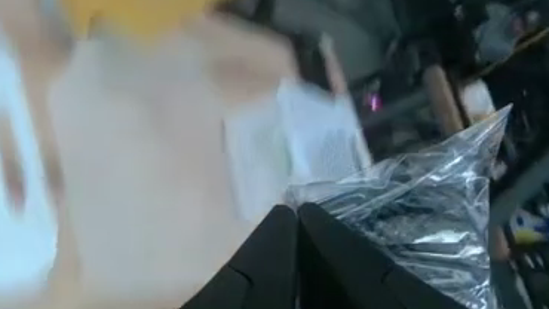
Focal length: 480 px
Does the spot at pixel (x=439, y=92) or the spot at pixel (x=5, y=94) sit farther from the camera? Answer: spot at pixel (x=439, y=92)
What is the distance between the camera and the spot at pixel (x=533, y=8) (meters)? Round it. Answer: 4.01
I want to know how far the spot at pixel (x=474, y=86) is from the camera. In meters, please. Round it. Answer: 2.26
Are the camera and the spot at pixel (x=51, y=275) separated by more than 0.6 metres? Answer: no
